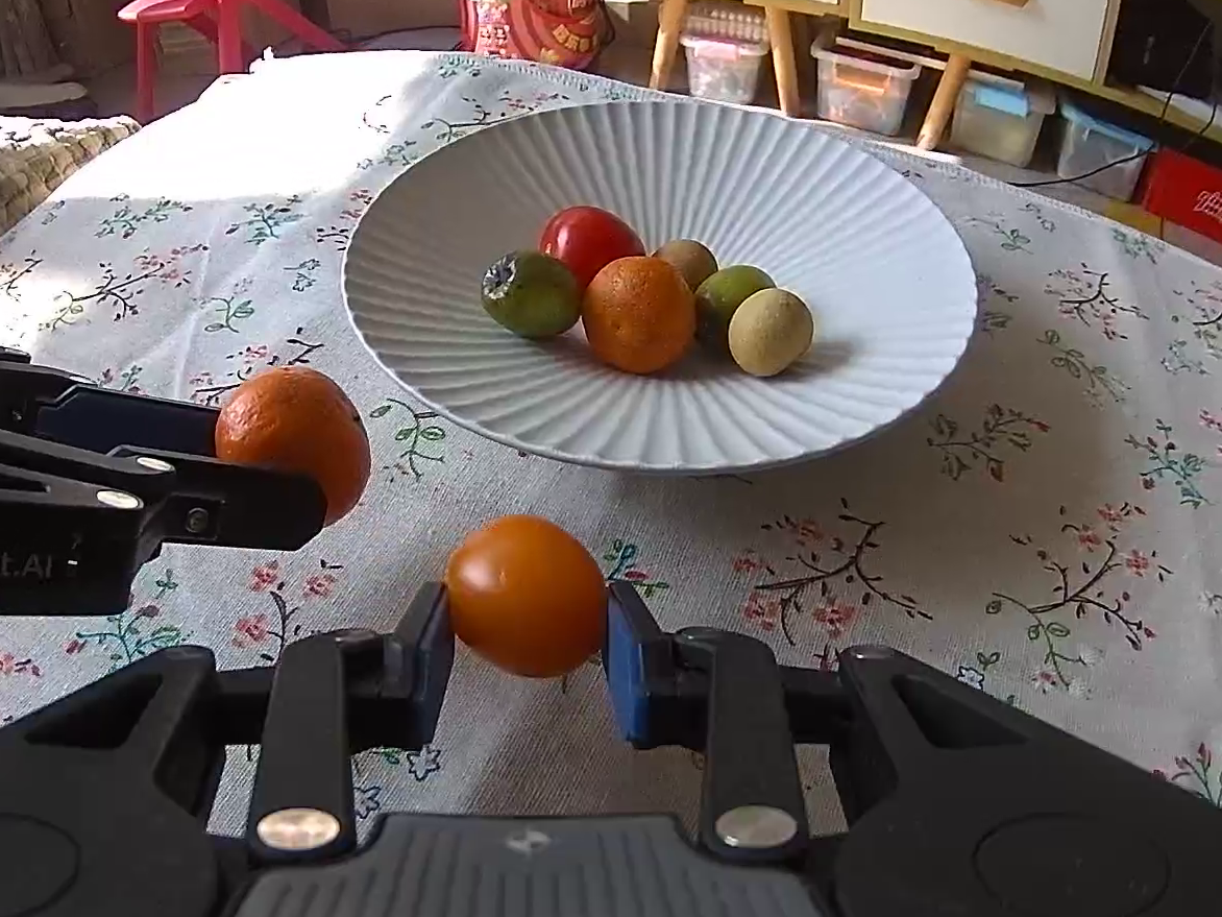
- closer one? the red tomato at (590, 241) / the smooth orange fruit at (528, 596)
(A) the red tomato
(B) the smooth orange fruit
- (B) the smooth orange fruit
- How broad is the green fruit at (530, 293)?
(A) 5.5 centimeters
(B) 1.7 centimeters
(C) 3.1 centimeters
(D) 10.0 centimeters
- (C) 3.1 centimeters
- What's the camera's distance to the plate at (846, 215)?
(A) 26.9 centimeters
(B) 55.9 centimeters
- (A) 26.9 centimeters
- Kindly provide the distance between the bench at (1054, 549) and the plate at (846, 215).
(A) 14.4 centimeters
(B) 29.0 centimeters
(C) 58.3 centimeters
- (A) 14.4 centimeters
